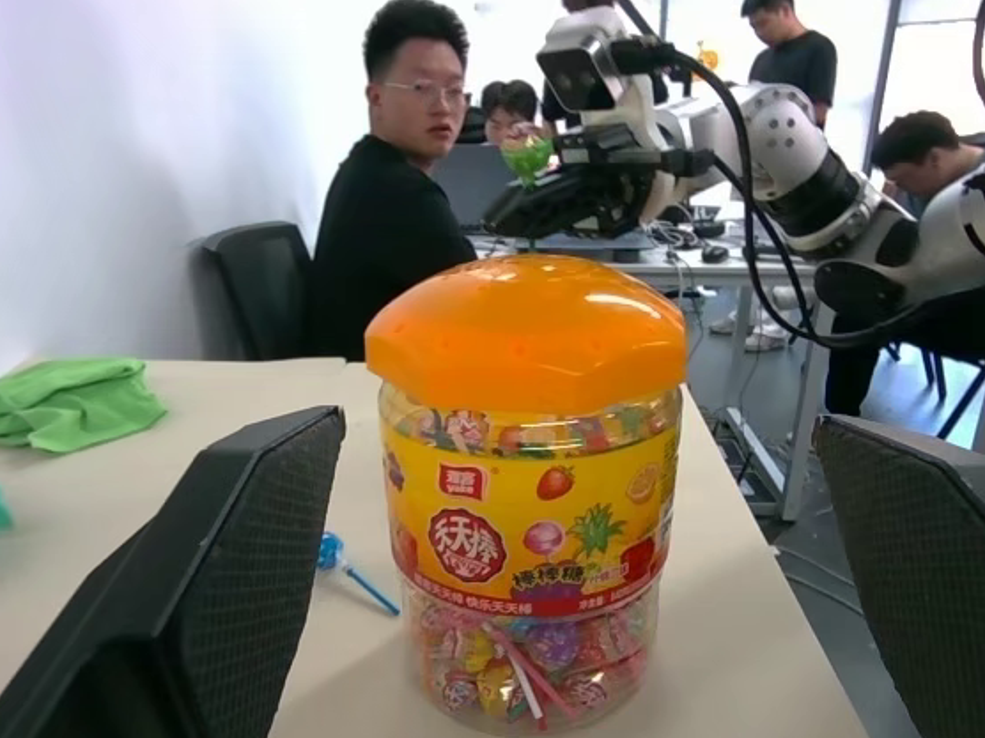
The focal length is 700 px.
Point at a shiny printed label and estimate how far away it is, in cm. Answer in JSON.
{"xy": [525, 530], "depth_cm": 26.4}
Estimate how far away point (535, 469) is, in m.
0.255
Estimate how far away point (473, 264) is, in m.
0.299
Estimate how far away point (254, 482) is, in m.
0.071
